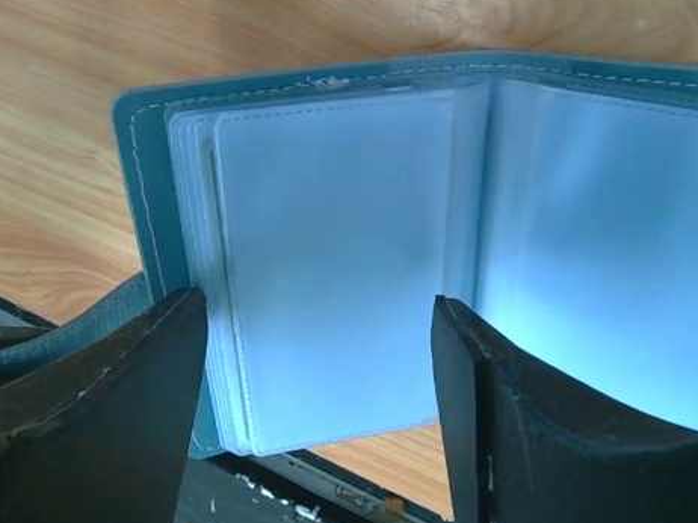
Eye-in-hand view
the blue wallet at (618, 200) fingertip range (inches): 2.7
